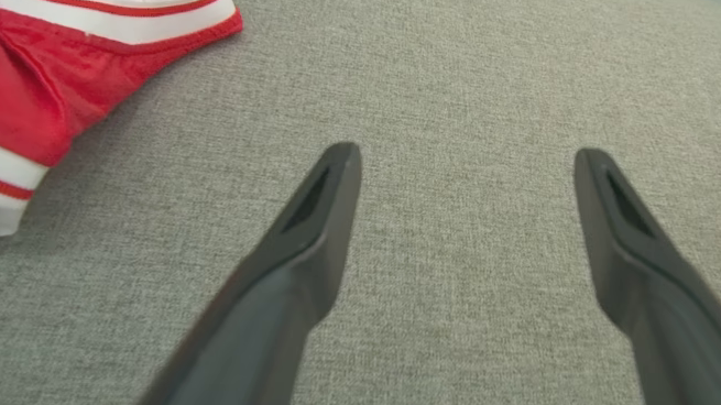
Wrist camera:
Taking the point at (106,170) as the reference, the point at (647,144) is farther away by 50 millimeters.
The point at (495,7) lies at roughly 293 millimeters from the camera.
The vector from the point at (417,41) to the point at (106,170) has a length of 146 millimeters.
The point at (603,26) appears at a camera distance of 303 millimeters.
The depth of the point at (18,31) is 160 millimeters.
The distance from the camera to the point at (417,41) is 259 millimeters.
